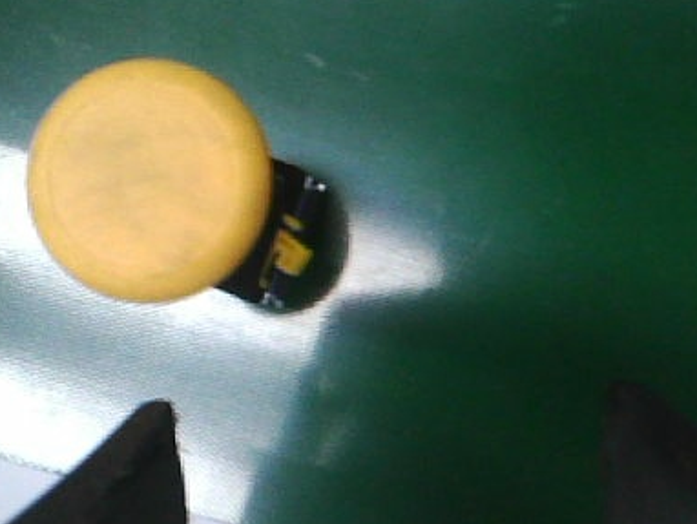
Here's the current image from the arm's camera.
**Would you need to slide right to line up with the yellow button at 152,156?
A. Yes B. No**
B

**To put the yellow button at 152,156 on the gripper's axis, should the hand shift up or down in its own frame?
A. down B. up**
B

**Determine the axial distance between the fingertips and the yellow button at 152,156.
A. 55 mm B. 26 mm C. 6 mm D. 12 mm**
B

